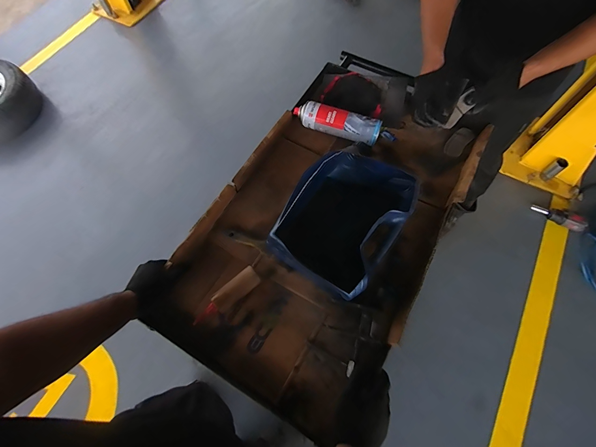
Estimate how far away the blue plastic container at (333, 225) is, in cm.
65.8
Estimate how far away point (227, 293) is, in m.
0.619
